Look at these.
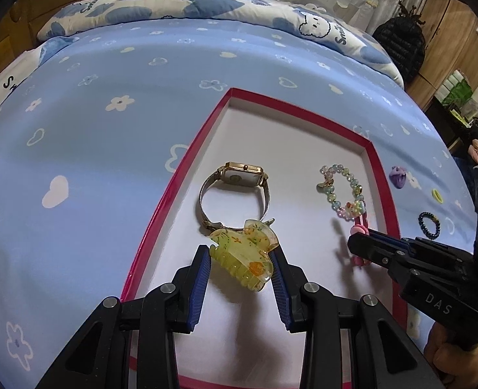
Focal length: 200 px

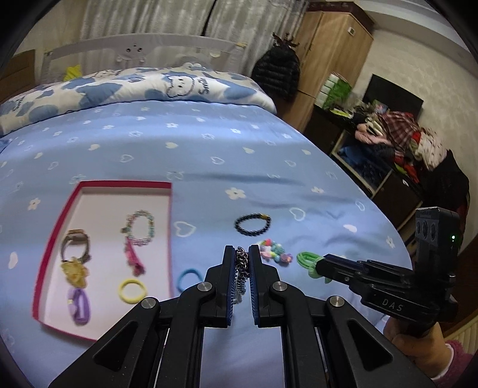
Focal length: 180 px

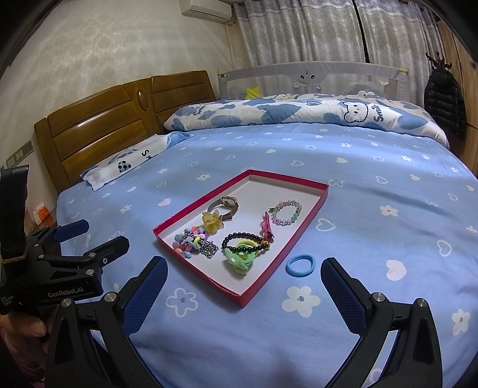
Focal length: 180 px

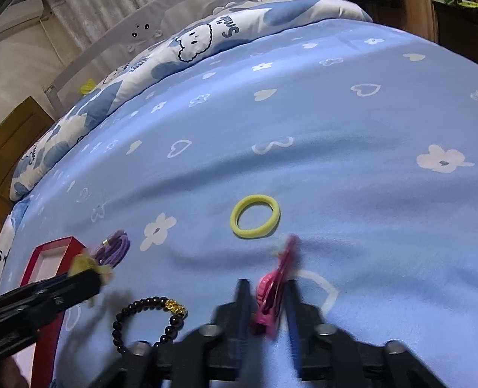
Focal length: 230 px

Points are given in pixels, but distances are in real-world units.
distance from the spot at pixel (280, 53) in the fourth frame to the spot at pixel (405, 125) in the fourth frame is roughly 40.5 cm
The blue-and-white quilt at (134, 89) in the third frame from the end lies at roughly 69.1 cm from the camera.
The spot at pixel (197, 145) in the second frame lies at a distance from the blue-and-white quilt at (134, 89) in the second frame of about 61.8 cm.
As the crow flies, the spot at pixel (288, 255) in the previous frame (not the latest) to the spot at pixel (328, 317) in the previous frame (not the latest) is 11.0 cm.
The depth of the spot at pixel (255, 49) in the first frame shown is 40.6 cm.
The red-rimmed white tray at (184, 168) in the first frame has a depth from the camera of 15.3 cm.
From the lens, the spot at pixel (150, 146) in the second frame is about 45.5 cm away.
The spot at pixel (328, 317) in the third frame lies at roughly 15.7 cm from the camera.
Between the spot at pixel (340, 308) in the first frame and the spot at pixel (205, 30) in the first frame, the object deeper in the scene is the spot at pixel (205, 30) in the first frame.
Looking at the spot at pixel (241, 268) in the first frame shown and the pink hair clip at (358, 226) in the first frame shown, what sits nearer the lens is the spot at pixel (241, 268) in the first frame shown.
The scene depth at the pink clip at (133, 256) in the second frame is 21.9 cm.
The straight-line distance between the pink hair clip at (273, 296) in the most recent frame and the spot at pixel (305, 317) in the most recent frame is 2.9 cm.
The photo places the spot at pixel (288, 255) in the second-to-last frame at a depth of 24.9 cm.
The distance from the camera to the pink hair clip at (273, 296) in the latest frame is 10.8 cm.
